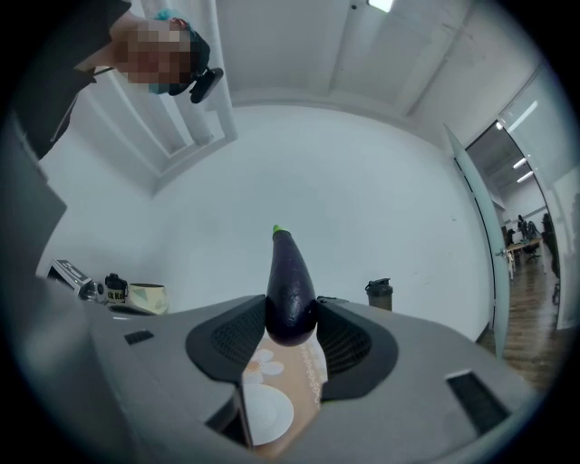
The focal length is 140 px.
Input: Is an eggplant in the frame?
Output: yes
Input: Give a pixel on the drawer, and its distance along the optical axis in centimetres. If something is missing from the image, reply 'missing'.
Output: missing
